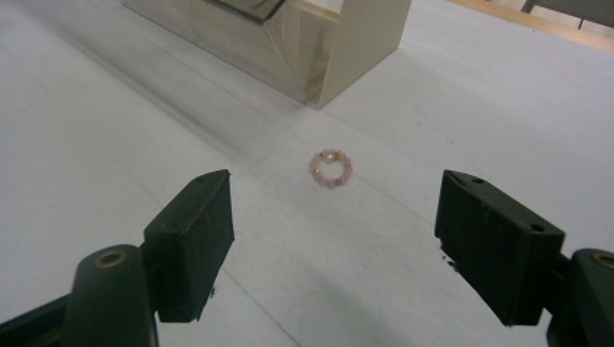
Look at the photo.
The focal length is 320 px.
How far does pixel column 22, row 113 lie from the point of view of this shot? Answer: 0.217 metres.
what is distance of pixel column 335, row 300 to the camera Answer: 0.146 metres.
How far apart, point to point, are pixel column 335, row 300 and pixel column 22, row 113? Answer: 0.244 metres.
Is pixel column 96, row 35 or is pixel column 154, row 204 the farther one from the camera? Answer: Pixel column 96, row 35.
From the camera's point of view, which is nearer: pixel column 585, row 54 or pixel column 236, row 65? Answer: Pixel column 236, row 65.
